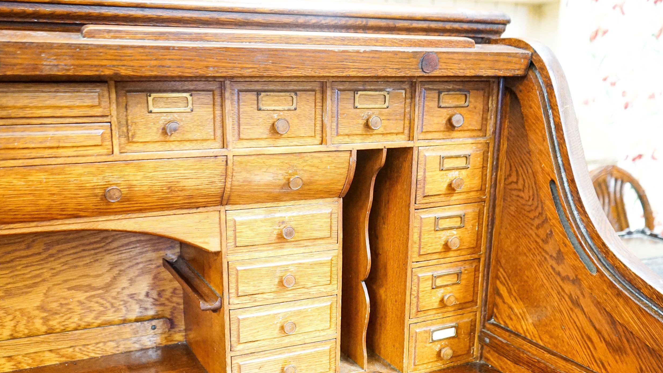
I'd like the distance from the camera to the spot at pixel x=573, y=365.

That's 44.3 inches.

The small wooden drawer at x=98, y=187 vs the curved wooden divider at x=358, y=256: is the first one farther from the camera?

No.

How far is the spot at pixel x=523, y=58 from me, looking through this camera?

I'd say 44.3 inches.

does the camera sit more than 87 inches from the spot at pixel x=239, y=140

No.

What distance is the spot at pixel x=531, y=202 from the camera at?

It's about 45.7 inches away.

